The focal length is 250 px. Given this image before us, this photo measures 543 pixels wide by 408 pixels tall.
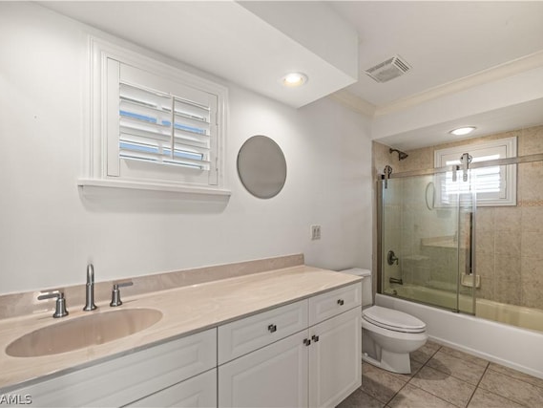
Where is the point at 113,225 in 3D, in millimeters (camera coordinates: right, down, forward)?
(-800, 110, 1275)

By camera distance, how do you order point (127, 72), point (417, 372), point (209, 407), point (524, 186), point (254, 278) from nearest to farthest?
point (209, 407) → point (127, 72) → point (254, 278) → point (417, 372) → point (524, 186)

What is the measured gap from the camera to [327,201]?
7.96 feet

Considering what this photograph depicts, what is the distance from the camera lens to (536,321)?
2.47 m

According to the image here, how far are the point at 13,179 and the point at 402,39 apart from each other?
2.35 m

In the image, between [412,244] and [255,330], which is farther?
[412,244]

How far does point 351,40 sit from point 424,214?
199cm

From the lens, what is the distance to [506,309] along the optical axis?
265 centimetres

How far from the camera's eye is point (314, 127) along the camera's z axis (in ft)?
7.61

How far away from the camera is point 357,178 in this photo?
276cm

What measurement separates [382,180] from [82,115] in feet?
9.37

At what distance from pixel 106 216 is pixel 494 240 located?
3.62 meters

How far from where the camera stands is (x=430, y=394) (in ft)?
5.95

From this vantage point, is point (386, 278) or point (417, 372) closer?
point (417, 372)

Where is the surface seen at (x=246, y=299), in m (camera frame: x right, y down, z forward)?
(-0.13, 0.49, 1.31)

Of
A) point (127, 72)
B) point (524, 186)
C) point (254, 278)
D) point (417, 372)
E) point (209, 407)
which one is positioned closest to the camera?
point (209, 407)

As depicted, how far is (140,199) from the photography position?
1360 mm

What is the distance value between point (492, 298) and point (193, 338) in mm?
3301

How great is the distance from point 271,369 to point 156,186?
1100mm

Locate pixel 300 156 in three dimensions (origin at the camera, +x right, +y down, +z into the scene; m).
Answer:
(0.25, -0.41, 2.19)

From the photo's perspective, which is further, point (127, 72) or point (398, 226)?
point (398, 226)

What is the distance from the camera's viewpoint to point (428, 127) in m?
2.55

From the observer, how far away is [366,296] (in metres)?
2.47
